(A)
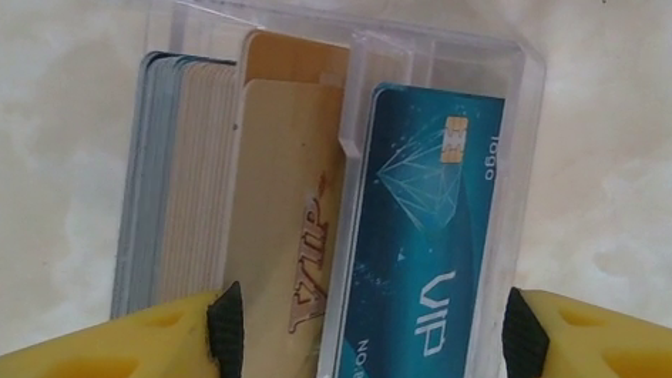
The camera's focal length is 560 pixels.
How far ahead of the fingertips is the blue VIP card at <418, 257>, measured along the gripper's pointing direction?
I'd say 31 mm.
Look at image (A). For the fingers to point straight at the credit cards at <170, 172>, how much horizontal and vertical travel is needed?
Shift 34 mm left and 21 mm up.
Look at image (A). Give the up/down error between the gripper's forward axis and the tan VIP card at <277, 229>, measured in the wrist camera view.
Estimate: 7 mm up.
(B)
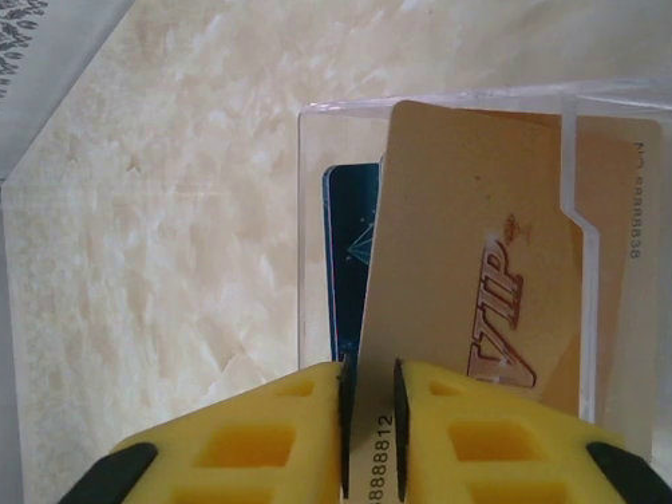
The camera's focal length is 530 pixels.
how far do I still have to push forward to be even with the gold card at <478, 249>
Close to 13 mm.
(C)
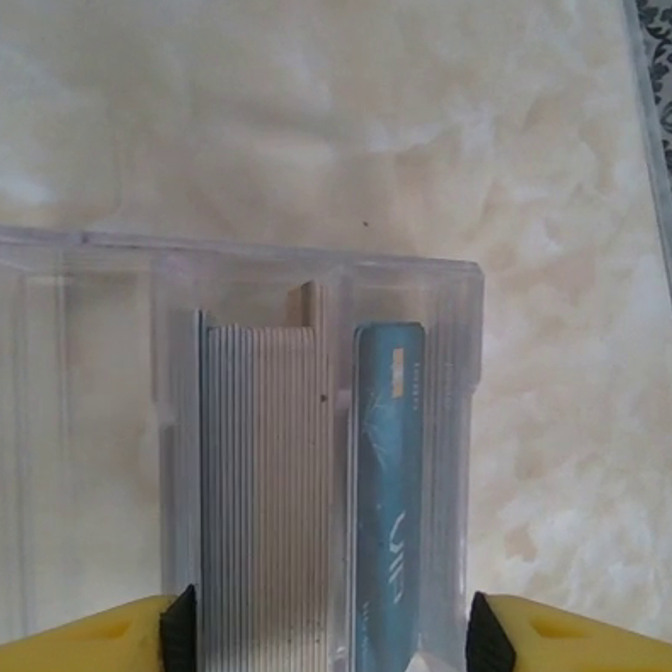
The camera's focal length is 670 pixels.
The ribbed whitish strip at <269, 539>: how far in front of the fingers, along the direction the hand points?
12 mm ahead.
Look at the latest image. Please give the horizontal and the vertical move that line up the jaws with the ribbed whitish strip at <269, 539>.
Slide 10 mm left and 6 mm up.
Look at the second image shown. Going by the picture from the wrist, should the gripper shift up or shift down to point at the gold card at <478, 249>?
Up, in the image.
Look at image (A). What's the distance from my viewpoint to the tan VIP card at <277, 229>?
Close to 104 mm.
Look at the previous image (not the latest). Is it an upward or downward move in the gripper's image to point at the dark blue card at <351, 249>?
Move the hand up.
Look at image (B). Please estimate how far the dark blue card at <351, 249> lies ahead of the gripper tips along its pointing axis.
About 26 mm.
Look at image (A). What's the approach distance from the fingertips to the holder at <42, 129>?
About 74 mm.
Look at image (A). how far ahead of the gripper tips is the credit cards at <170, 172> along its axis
About 12 mm along the axis.
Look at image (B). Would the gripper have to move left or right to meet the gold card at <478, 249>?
The gold card at <478, 249>? right.
